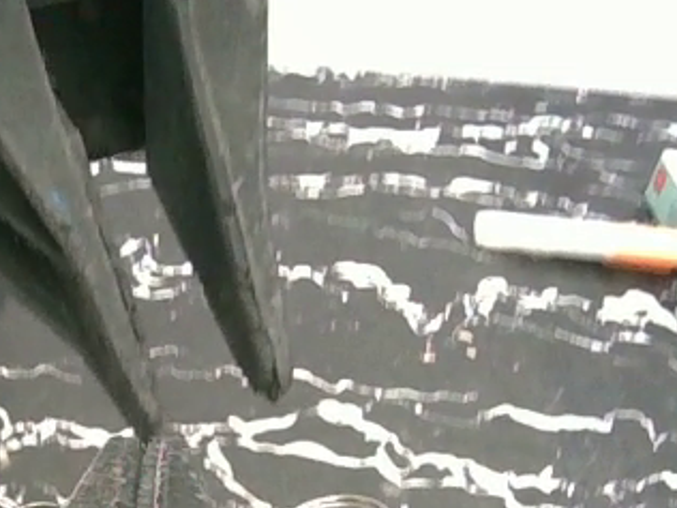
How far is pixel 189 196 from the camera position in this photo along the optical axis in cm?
18.5

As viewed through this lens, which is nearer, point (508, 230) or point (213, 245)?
point (213, 245)

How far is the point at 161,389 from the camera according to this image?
42.2 centimetres

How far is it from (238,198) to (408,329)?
32.1 cm

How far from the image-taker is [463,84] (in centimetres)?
71.9

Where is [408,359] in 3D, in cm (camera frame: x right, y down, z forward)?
(3.3, 5.3, 47.0)

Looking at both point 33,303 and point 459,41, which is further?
point 459,41

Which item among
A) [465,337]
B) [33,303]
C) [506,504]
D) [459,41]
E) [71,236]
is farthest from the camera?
[459,41]

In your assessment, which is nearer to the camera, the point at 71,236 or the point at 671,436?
the point at 71,236

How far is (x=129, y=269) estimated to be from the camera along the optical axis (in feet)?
1.597

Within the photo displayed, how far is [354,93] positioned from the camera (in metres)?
0.686

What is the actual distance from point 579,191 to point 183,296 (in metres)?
0.280

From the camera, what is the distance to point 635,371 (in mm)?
492

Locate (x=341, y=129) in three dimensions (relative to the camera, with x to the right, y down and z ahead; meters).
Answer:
(-0.001, -0.082, 0.639)

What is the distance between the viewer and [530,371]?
478mm

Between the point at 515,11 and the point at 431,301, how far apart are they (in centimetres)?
31.3

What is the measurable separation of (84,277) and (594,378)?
1.193 feet

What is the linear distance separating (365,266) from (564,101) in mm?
271

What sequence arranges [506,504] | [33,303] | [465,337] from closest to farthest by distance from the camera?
[33,303] → [506,504] → [465,337]

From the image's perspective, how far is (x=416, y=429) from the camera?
1.415ft

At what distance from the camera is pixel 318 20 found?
71.8cm

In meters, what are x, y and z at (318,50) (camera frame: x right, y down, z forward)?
(-0.019, -0.153, 0.730)

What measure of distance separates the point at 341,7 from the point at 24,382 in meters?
0.414
